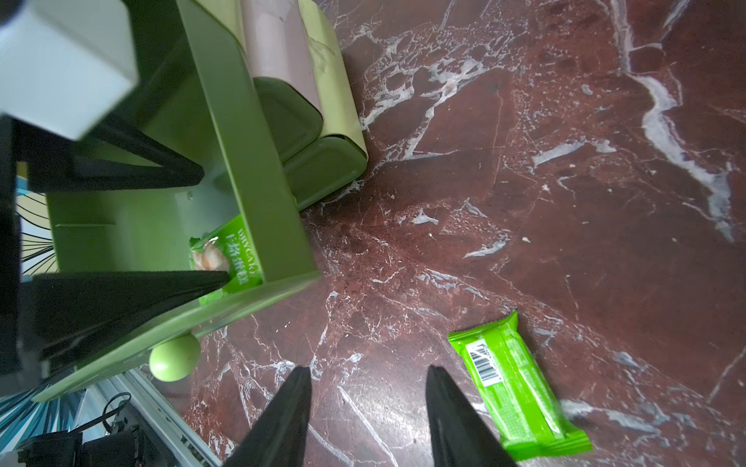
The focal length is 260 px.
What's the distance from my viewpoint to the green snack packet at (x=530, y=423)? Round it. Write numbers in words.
Seventeen centimetres

